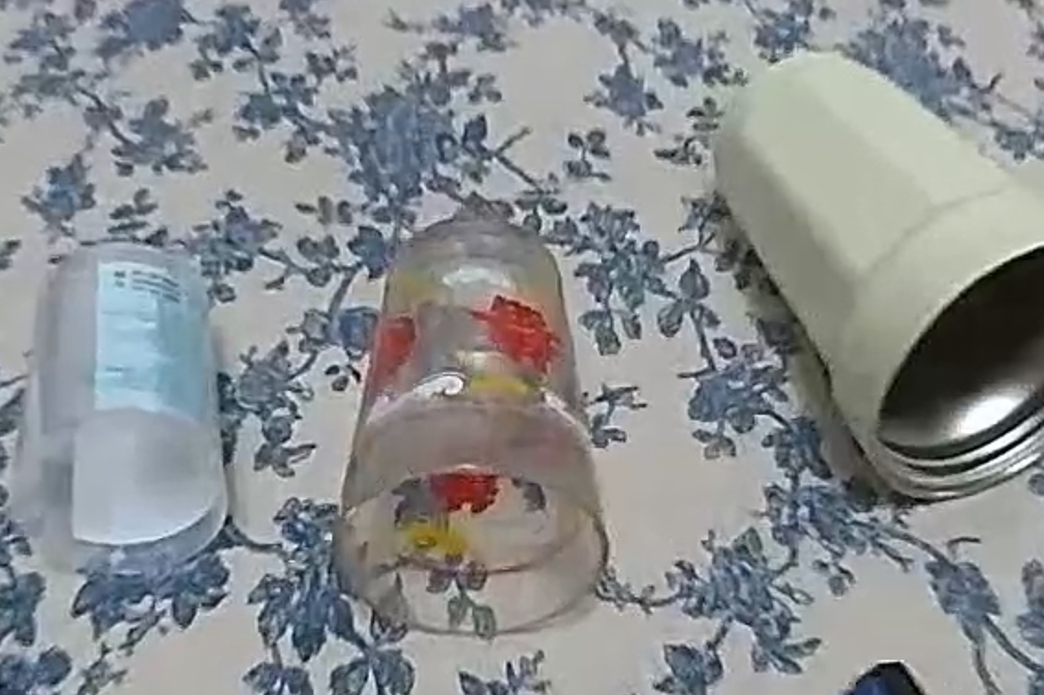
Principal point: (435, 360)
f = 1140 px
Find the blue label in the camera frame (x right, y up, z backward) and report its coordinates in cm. -7.9, -0.5, -28.0
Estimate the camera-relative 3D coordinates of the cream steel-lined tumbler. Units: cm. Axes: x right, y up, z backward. 12.0, 2.6, -26.6
